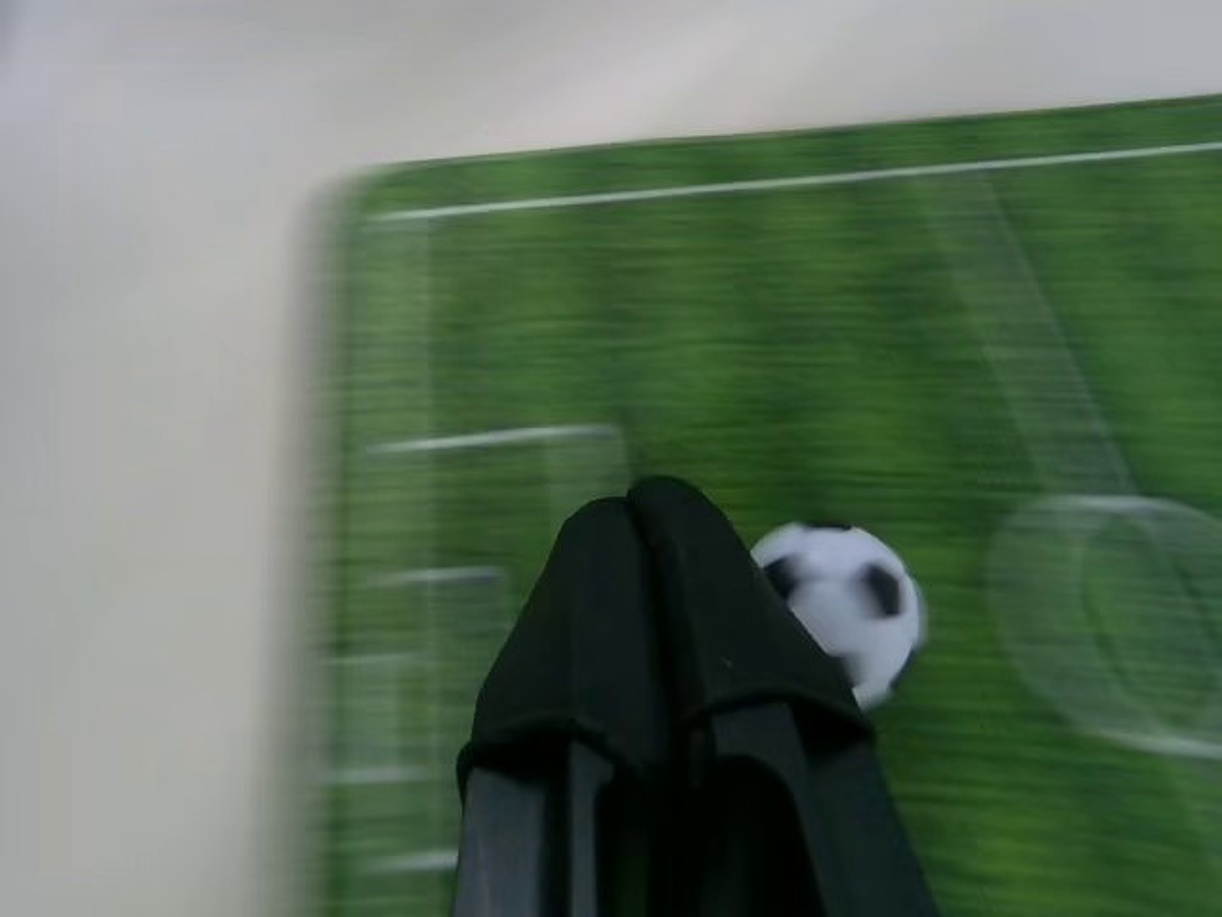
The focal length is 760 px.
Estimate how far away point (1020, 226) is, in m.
0.138
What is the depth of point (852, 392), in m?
0.125
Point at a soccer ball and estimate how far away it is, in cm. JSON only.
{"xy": [850, 591], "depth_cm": 10.0}
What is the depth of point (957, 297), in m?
0.132
